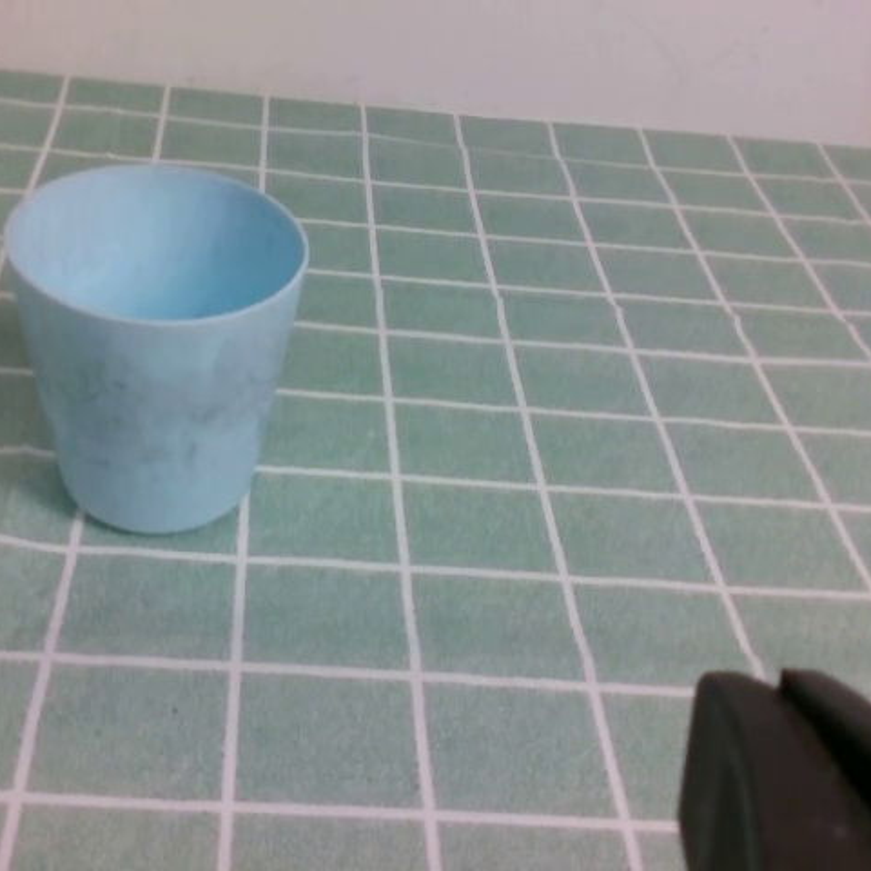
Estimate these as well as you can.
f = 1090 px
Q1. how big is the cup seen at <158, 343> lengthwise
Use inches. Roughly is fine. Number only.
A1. 4

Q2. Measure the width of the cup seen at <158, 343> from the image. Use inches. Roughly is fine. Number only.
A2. 3

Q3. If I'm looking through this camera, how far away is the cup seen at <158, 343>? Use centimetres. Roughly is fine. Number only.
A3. 27

